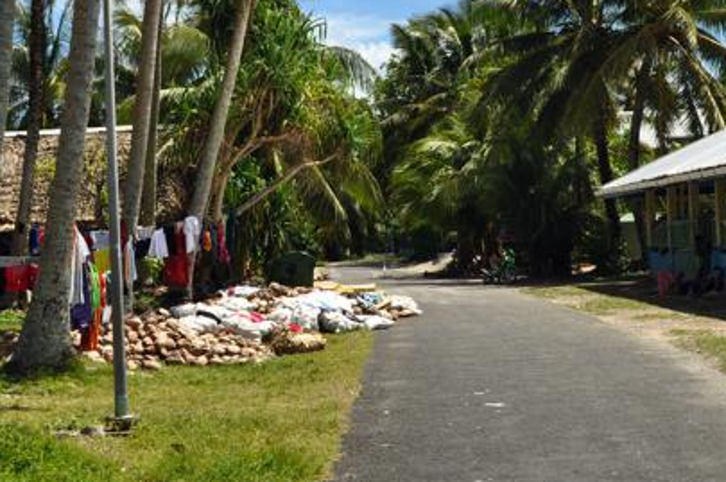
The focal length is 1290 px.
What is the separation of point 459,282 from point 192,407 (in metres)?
29.3

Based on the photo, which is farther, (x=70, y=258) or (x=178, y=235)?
(x=178, y=235)

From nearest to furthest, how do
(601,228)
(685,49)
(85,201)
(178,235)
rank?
1. (178,235)
2. (85,201)
3. (685,49)
4. (601,228)

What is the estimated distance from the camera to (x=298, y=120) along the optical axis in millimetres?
30097

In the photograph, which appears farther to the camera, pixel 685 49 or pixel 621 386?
pixel 685 49

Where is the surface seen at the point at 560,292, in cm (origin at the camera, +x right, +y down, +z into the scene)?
(507, 133, 3272)

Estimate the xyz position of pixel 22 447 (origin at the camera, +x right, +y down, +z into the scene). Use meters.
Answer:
(-2.56, 1.56, 10.09)

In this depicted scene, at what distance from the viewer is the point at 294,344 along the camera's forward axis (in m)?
18.8

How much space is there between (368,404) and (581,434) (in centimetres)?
304

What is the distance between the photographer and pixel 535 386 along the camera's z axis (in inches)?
553

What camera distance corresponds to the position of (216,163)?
27.3 meters

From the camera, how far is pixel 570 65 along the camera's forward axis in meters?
36.7

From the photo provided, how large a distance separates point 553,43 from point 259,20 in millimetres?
11774

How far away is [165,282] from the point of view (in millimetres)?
26111

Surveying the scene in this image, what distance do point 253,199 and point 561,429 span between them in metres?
19.7

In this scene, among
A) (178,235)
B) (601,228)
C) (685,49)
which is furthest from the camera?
(601,228)

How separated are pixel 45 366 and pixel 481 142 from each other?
1143 inches

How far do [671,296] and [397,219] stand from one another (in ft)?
87.3

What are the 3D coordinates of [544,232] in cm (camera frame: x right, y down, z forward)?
(572, -28, 4025)

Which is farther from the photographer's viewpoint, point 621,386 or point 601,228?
point 601,228

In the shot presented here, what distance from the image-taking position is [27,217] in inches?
997

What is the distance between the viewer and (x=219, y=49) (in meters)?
36.0

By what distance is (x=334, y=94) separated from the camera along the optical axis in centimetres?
3140
